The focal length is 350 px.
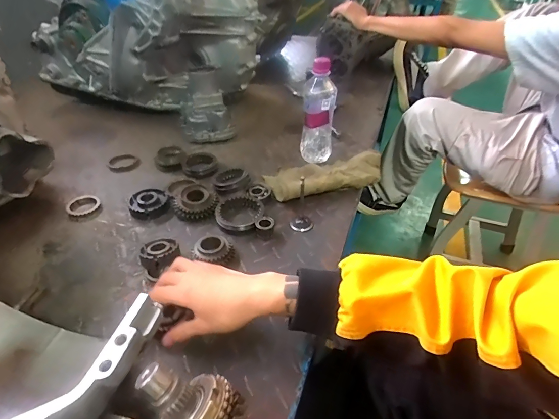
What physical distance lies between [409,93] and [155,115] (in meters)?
0.836

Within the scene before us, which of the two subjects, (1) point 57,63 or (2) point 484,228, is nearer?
(1) point 57,63

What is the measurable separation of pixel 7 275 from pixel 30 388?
0.690ft

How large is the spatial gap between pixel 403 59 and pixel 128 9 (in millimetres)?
829

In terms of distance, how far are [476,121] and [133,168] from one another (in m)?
0.957

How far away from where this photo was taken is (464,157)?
991 mm

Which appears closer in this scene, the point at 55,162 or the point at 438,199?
the point at 55,162

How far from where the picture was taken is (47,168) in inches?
20.41

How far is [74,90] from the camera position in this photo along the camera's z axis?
944mm

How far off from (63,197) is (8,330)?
299 mm

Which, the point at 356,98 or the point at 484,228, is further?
the point at 484,228

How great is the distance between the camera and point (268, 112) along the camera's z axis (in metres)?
0.958

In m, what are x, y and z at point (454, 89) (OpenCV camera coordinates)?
(0.622, -0.426, 1.245)

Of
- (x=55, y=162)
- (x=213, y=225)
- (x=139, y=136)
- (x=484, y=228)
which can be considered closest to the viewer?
(x=213, y=225)

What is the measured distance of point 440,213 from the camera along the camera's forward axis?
1.519m

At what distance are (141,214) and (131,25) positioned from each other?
434 mm

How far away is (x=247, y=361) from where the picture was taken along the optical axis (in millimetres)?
408

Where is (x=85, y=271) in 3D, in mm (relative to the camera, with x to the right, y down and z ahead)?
(-277, 88, 500)

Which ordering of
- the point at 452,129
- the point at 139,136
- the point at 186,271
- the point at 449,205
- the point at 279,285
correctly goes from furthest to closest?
the point at 449,205 > the point at 452,129 > the point at 139,136 > the point at 186,271 > the point at 279,285

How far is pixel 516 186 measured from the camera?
0.996 metres

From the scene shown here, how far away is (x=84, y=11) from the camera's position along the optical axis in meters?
0.763

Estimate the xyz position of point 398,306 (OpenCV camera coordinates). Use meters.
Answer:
(0.116, 0.094, 0.342)

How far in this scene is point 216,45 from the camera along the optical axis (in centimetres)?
82.1
